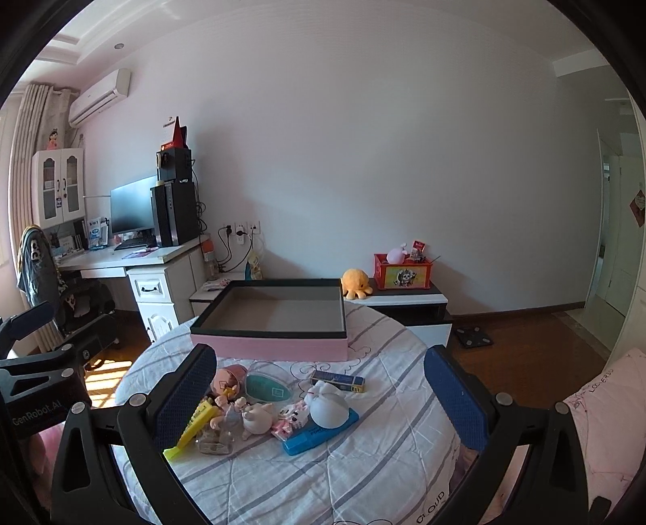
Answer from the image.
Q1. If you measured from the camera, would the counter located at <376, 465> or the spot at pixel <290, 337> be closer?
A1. counter located at <376, 465>

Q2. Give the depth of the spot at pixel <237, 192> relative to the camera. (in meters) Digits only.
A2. 1.463

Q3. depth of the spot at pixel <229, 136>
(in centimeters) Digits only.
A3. 134.6

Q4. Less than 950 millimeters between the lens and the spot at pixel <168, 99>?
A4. Nope

